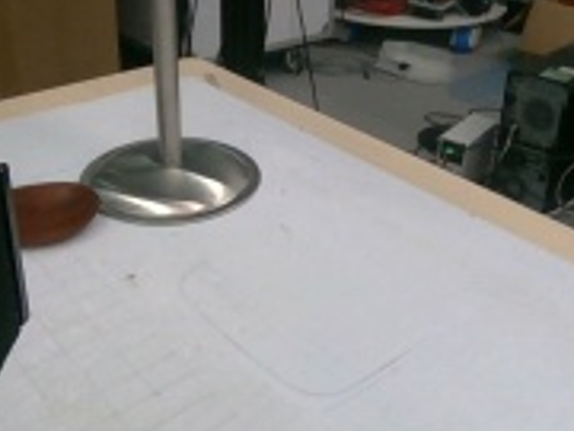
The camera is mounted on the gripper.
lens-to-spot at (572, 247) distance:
0.502 m.
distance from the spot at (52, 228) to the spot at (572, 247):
0.369 m.
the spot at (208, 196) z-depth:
0.543 m.
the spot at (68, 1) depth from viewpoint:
1.970 m.
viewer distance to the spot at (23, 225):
0.481 m.
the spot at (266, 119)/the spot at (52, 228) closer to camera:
The spot at (52, 228).
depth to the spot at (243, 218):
0.526 m.
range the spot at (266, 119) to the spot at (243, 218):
0.192 m.
